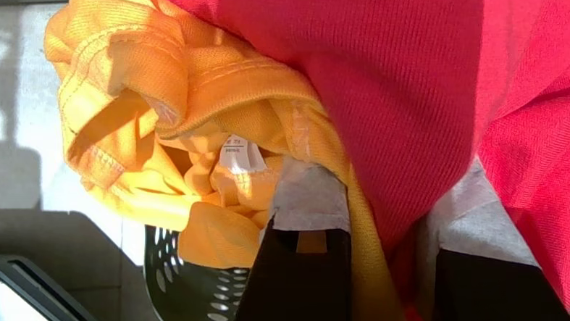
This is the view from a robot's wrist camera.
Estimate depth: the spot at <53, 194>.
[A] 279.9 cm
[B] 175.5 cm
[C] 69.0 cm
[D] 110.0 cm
C
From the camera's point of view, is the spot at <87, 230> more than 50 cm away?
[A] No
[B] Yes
B
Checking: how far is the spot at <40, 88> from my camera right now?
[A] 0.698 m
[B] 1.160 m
A
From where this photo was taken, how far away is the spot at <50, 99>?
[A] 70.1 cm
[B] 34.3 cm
A
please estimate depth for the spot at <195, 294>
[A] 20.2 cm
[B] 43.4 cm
B
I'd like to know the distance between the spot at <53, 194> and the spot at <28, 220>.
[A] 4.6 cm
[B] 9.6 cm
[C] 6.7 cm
A
